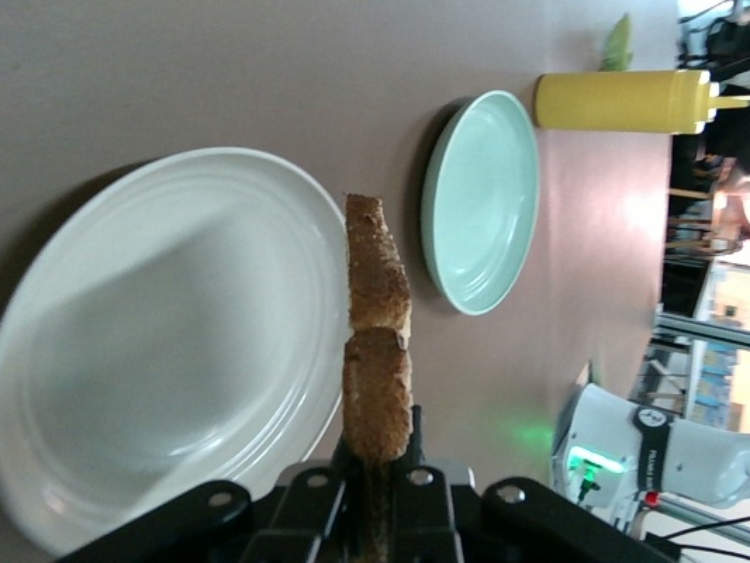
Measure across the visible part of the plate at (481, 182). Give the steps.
Real span ~ 20.0 cm
Edge pixels: (475, 314), (485, 94)
Apparent span = sqrt((485 - 475)**2 + (314 - 94)**2) = 220 px
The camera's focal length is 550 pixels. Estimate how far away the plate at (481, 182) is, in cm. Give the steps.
Depth = focal length * real span / apparent span = 550 * 20.0 / 220 = 50.0 cm
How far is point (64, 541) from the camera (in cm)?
21.9
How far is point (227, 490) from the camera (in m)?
0.11
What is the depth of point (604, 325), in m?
1.02
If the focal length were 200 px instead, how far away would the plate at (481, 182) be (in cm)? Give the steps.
Depth = focal length * real span / apparent span = 200 * 20.0 / 220 = 18.2 cm
